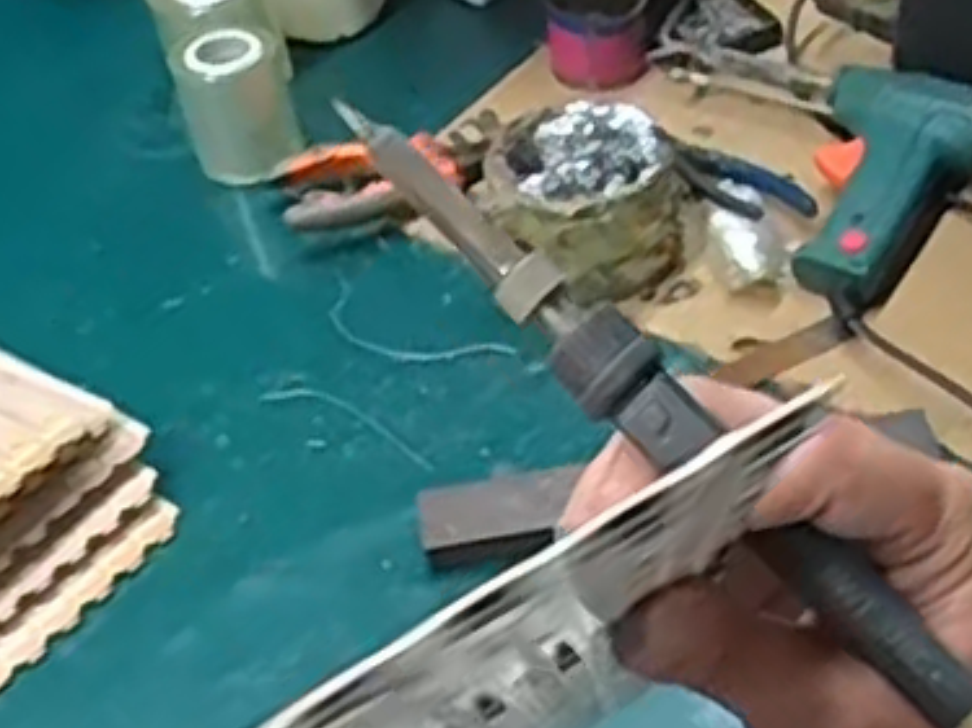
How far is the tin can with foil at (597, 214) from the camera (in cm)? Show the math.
Opposite edges: (481, 196), (690, 196)
Real size ≈ 9.7 cm
Apparent size = 690 - 481 = 209 px
Focal length ≈ 1450 px
Depth = focal length * real size / apparent size = 1450 * 9.7 / 209 = 67.3 cm
